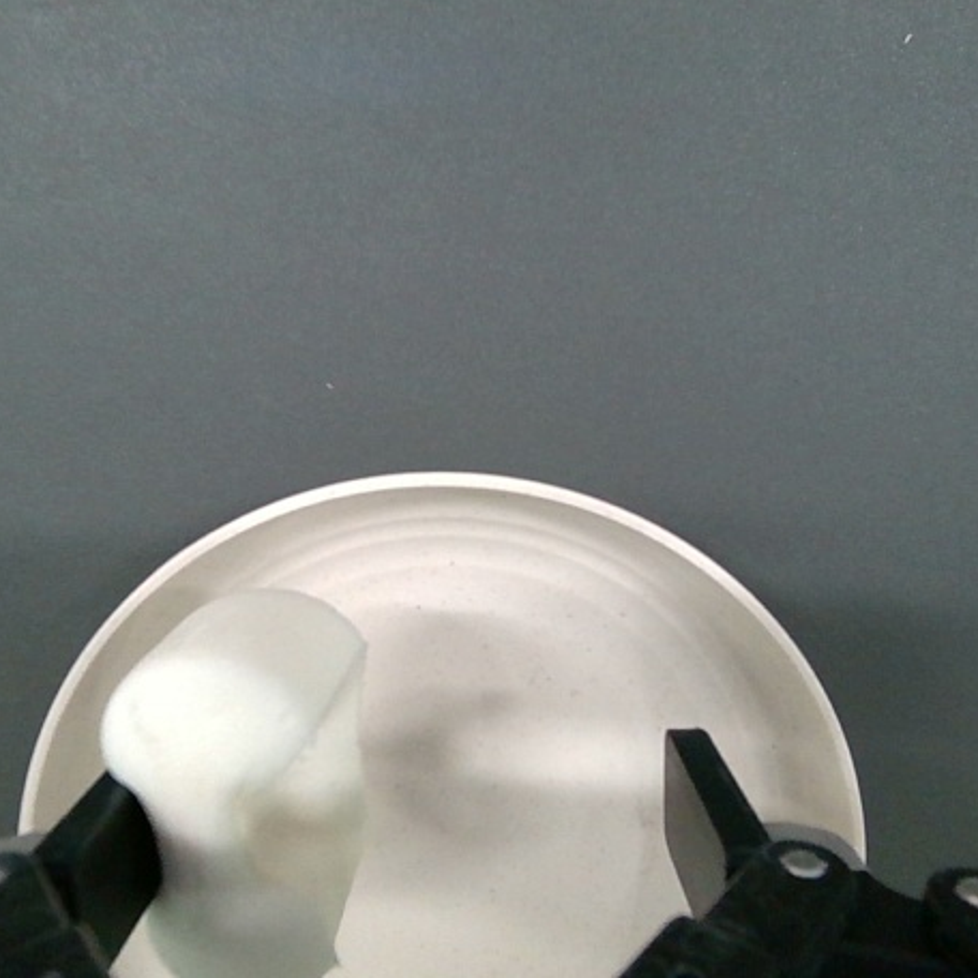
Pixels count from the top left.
What distance lies between the plate at <644, 590> and the tips of the gripper?
7.5 cm
